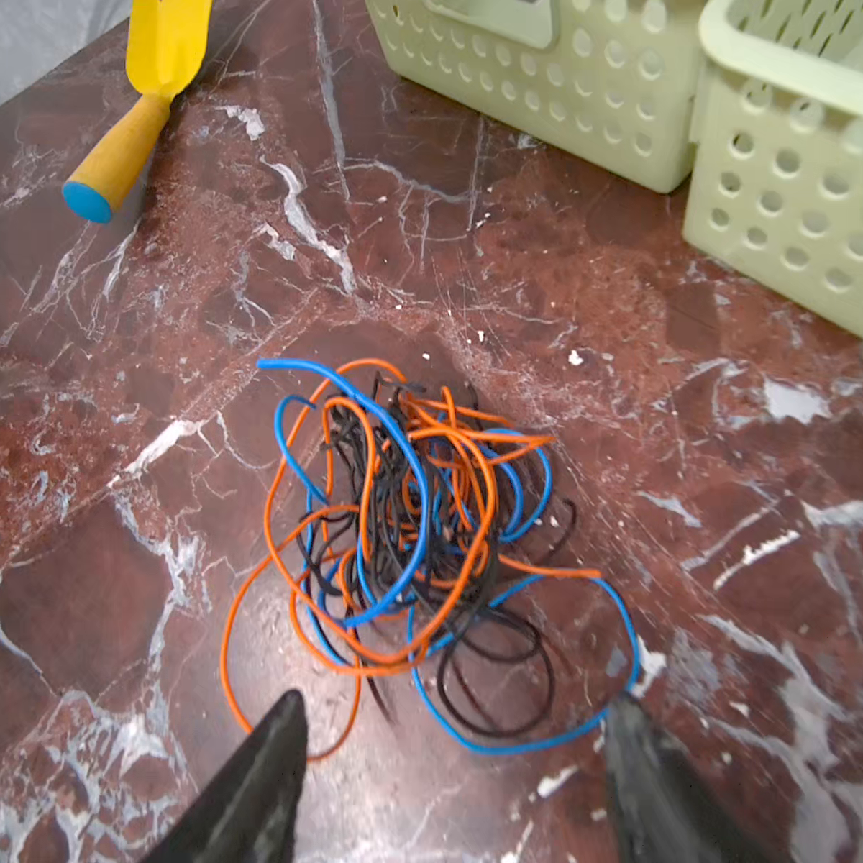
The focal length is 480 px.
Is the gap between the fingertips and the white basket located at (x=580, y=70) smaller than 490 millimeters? yes
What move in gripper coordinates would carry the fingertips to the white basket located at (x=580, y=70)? right: 49 millimeters, up: 123 millimeters and forward: 170 millimeters
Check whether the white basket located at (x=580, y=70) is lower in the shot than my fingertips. no
